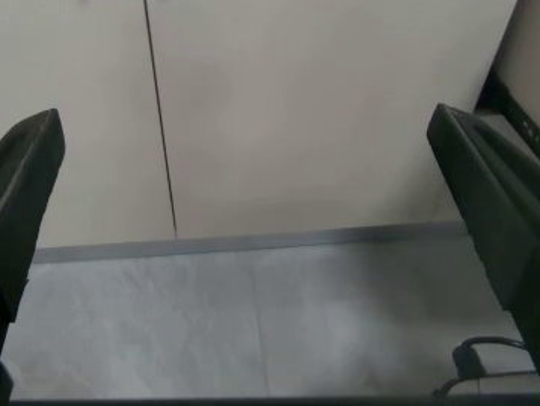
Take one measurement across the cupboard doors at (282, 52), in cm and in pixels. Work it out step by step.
Actual size ≈ 38.9 cm
Edges: (154, 52), (490, 52)
Size in the image = 490 - 154 = 336 px
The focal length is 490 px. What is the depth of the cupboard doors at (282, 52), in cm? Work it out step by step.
Depth = focal length * actual size / size in the image = 490 * 38.9 / 336 = 56.7 cm
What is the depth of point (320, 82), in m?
0.579
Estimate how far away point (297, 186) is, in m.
0.699
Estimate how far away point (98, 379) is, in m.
0.705
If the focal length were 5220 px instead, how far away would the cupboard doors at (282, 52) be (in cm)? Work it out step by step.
Depth = focal length * actual size / size in the image = 5220 * 38.9 / 336 = 604.3 cm
